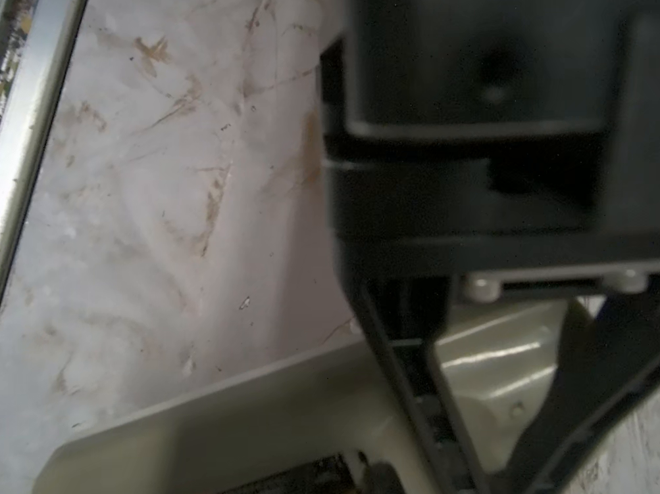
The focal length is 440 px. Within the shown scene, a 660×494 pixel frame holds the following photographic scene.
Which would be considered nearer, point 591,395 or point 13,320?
point 591,395

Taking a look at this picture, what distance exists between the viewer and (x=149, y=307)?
0.168m

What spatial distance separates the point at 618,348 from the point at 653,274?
0.071 feet

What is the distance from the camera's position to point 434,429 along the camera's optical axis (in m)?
0.082

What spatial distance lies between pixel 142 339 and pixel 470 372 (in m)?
0.123

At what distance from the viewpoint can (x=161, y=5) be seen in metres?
0.176

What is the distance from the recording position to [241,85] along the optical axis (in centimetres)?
19.1

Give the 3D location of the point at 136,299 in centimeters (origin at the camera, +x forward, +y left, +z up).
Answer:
(16.6, 7.1, -1.8)

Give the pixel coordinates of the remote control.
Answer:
(214, 441)

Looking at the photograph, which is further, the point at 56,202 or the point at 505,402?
the point at 56,202

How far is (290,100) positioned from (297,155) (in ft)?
0.077

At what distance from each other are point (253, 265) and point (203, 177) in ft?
0.128

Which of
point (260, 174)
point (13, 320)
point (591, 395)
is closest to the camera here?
point (591, 395)

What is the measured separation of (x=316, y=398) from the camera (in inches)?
3.70

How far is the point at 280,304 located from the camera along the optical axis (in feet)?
0.634

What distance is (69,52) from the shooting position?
0.161 m

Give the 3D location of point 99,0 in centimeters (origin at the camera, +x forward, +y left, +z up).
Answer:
(16.6, 8.5, 8.6)

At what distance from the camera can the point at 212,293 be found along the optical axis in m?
0.179
